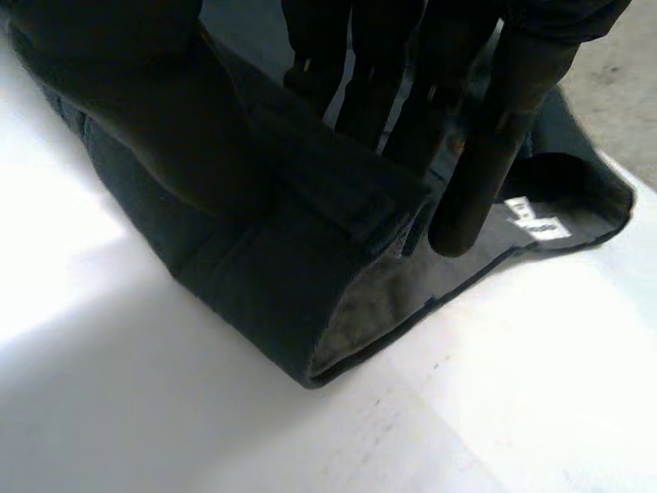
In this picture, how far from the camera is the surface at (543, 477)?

approximately 0.141 m

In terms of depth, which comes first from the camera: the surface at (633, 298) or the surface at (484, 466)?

the surface at (484, 466)

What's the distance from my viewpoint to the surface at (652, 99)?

approximately 0.487 m

